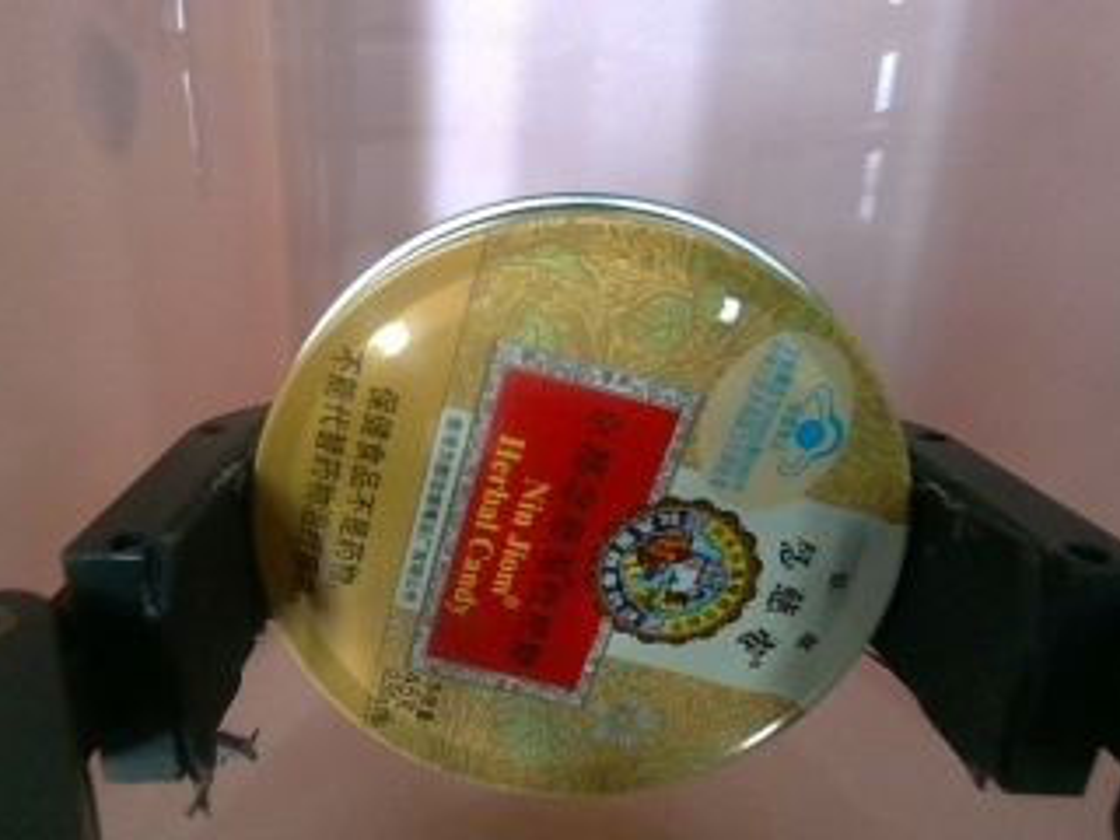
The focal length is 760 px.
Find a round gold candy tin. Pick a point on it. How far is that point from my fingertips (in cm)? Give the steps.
Where the fingertips would meet: pixel (541, 463), depth ≈ 11.2 cm
Round gold candy tin: pixel (582, 477), depth ≈ 7.7 cm
Ahead = object depth - fingertip depth = 7.7 - 11.2 = -3.5 cm
Right of the fingertips ≈ 0.1 cm
Down from the fingertips ≈ -0.1 cm
Total distance = sqrt(ahead^2 + right^2 + down^2) = sqrt((-3.5)^2 + 0.1^2 + (-0.1)^2) = 3.5 cm
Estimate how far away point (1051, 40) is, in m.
0.152
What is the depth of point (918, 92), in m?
0.156
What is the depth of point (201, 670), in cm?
7.3
